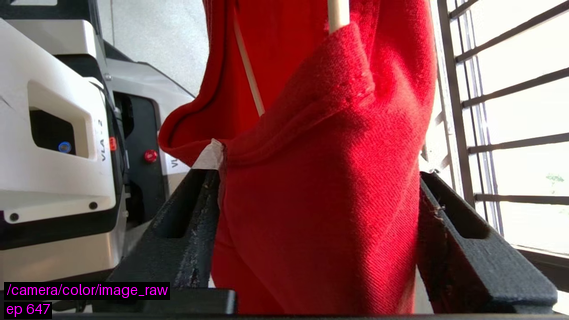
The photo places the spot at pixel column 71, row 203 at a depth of 42.0cm.
